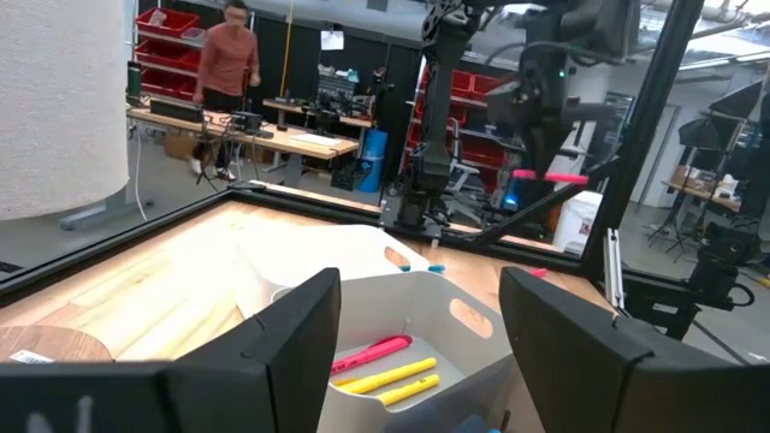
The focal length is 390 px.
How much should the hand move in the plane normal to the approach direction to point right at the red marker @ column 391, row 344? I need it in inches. left by 0.3; down by 8.0
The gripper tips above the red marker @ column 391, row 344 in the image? yes
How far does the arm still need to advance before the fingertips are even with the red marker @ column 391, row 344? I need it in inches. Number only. 9.4
